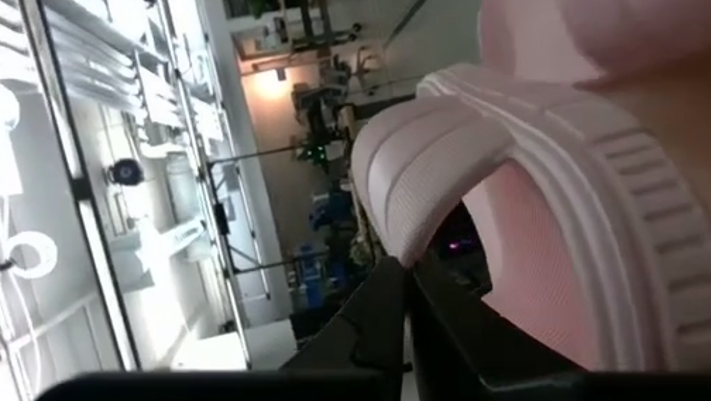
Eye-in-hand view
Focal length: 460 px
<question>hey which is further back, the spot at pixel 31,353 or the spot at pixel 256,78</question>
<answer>spot at pixel 256,78</answer>
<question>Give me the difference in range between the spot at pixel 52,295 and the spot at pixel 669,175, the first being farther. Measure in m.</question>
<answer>3.12</answer>
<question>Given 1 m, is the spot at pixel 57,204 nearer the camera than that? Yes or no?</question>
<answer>No.</answer>
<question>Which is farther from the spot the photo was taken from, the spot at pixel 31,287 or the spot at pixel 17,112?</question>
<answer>spot at pixel 31,287</answer>
